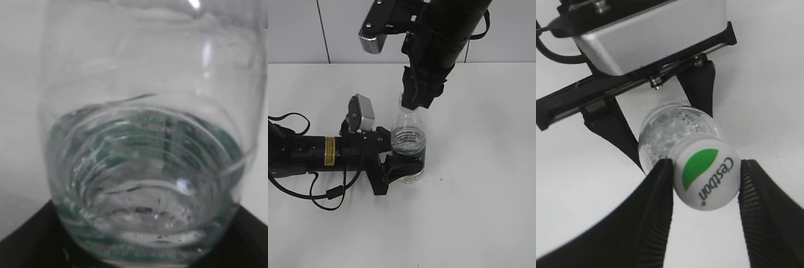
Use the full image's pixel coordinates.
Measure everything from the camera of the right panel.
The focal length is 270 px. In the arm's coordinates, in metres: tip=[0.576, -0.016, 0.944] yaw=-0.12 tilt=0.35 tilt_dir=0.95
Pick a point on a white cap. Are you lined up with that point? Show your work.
White cap: at (706, 179)
Spot straight below the gripper: (707, 180)
Error right in the picture: about -0.003 m
Error up in the picture: about 0.005 m
Picture right, in the arm's axes = (cos(yaw), sin(yaw)) = (cos(-0.12), sin(-0.12)) = (0.993, -0.120)
Picture up, in the arm's axes = (-sin(yaw), cos(yaw)) = (0.120, 0.993)
Move = error right * picture right + error up * picture up = -0.003 * (0.993, -0.120) + 0.005 * (0.120, 0.993) = (-0.002, 0.005) m
Target = tip + move = (0.576, -0.016) + (-0.002, 0.005) = (0.574, -0.011) m
Distance to move = sqrt((-0.002)^2 + 0.005^2) = 0.005 m
Lined up (within 0.02 m)? 0.005 < 0.02, so yes
